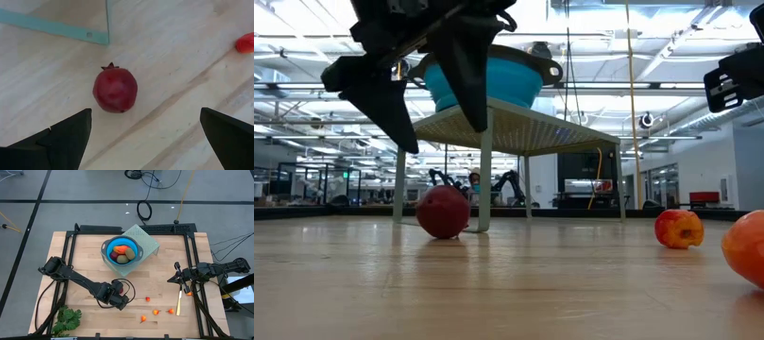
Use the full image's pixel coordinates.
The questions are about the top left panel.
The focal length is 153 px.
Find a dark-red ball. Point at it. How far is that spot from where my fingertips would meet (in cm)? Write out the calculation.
Where the fingertips would meet: pixel (145, 113), depth: about 11.0 cm
Dark-red ball: pixel (115, 90), depth: about 15.1 cm
Forward = object depth - fingertip depth = 15.1 - 11.0 = 4.1 cm
Right of the fingertips: about -2.6 cm
Down from the fingertips: about -1.6 cm
Straight-line distance = sqrt(forward^2 + right^2 + down^2) = sqrt(4.1^2 + (-2.6)^2 + (-1.6)^2) = 5.1 cm
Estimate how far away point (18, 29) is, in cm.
18.7
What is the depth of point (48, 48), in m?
0.188
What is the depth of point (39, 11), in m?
0.191
